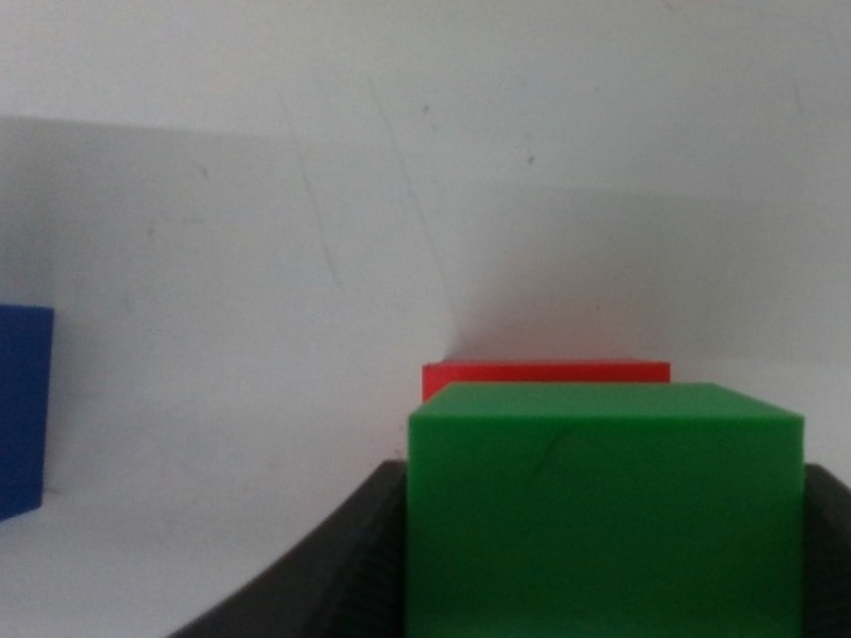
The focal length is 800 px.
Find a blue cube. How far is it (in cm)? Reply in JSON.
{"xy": [13, 412], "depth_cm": 18.4}
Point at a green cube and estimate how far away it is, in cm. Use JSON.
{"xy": [603, 511], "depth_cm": 10.6}
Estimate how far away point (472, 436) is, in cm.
10.6
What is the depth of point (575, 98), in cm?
21.0
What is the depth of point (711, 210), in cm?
21.1
